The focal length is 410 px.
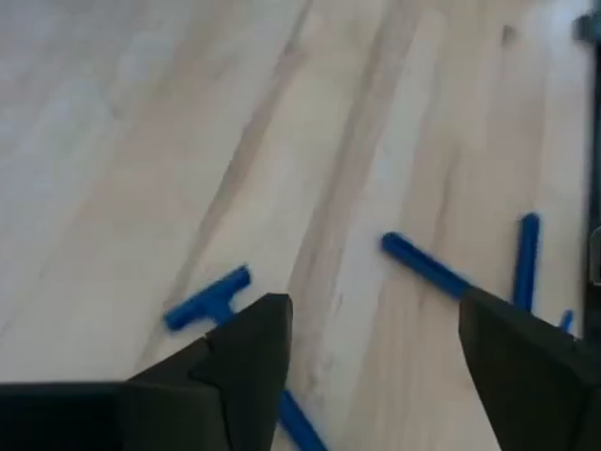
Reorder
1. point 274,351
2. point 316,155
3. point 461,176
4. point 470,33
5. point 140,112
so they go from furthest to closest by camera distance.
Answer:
point 470,33 → point 461,176 → point 316,155 → point 140,112 → point 274,351

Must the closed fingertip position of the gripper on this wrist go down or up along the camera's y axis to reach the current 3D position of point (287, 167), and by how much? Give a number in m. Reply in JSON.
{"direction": "up", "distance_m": 0.050}

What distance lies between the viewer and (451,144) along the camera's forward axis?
9.73 inches

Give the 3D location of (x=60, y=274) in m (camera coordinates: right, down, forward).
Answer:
(-0.093, 0.019, 0.166)

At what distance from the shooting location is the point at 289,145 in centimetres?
21.3

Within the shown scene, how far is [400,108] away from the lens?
9.56 inches

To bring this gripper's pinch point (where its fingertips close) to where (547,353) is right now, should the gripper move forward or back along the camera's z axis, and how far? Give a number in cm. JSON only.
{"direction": "back", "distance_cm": 4.3}

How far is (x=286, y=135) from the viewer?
0.214 m

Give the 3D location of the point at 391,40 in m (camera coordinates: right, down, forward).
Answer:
(0.059, -0.119, 0.257)

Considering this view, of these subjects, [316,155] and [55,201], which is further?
[316,155]

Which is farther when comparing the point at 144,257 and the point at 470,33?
the point at 470,33

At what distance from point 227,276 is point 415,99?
0.160m

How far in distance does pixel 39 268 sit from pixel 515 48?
0.331 metres

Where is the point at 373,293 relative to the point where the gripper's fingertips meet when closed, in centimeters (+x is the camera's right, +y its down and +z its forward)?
(1.7, 1.4, 9.4)

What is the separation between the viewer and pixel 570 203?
264mm

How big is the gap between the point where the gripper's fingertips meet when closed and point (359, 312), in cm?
9.2

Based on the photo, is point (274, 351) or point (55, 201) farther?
point (55, 201)

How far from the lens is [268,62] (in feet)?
0.737

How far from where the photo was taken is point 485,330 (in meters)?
0.087

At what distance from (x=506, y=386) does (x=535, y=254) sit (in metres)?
0.190

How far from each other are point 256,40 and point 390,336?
0.173 metres

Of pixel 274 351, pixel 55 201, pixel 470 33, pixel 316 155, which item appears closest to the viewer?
pixel 274 351

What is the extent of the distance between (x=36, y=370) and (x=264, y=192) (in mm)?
114

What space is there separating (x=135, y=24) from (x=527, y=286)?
0.256 metres

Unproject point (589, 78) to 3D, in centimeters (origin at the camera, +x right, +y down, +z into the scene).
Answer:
(24.0, -12.3, 31.5)

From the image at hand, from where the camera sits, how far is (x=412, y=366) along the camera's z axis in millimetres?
196

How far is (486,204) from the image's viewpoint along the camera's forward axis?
241 mm
